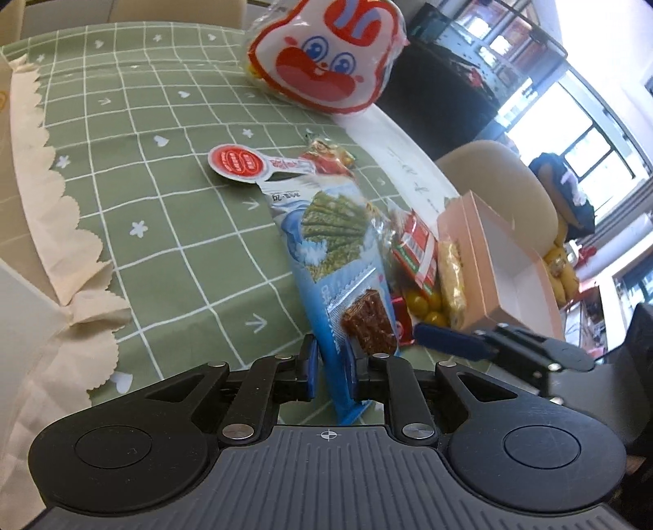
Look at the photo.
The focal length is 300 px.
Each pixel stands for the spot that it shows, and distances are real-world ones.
The straight-line distance between the spot at pixel [216, 486] and the spot at pixel [389, 112] is 245.3 centimeters.
The scene depth at the spot at pixel [147, 177] is 21.3 centimeters.
The range from the camera to the spot at pixel [462, 220] is 36.3 centimeters.
How much farther the spot at pixel [389, 112] is than the spot at pixel [216, 486] from the camera: 205.1 centimeters.
The distance between the camera and the spot at pixel [203, 162] comes out to 25.3 centimeters.
From the spot at pixel [203, 162] to the spot at pixel [147, 177] it is 5.7 centimeters.
The spot at pixel [229, 96] appears at a camera distance of 33.6 centimeters.
The spot at pixel [474, 138] appears at a camera distance of 171.5 centimeters.
